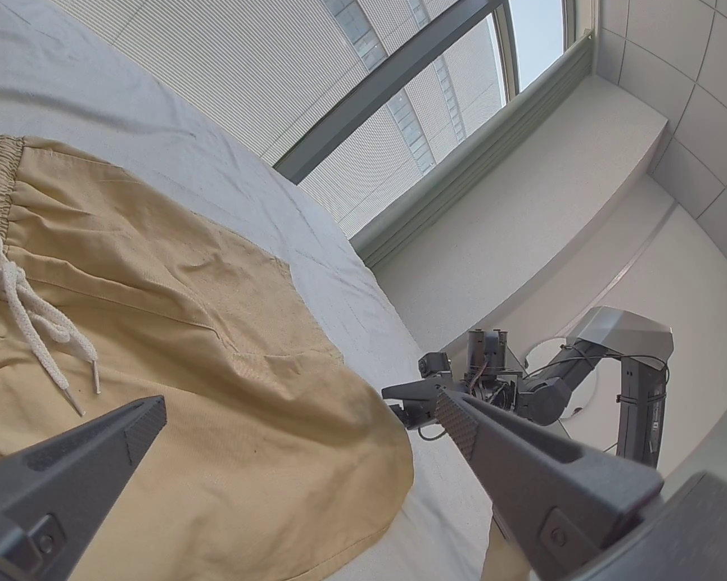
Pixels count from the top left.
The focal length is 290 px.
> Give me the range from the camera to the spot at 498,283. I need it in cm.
I'd estimate 208.2 cm.
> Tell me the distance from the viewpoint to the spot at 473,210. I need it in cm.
The spot at 473,210 sits about 217.2 cm away.
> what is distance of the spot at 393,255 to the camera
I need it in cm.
The depth is 227.0 cm.
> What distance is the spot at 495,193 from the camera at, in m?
The depth is 2.143 m.
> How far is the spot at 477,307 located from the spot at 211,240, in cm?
About 205.3 cm.
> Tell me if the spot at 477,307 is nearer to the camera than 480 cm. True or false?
True
